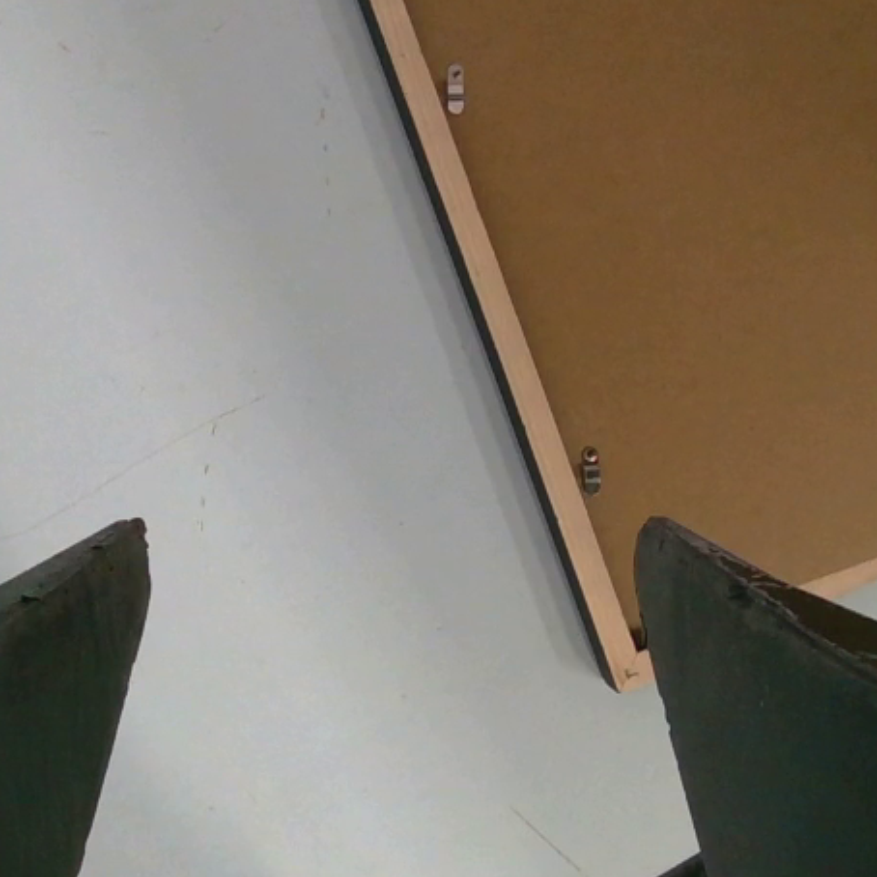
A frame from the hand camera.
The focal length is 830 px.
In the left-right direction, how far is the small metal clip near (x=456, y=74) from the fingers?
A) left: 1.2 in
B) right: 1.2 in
B) right: 1.2 in
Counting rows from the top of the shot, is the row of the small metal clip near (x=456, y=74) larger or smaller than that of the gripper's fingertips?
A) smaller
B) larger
A) smaller
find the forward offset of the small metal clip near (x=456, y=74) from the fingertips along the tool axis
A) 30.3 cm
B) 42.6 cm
A) 30.3 cm
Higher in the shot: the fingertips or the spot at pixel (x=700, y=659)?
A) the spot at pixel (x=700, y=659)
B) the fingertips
B) the fingertips
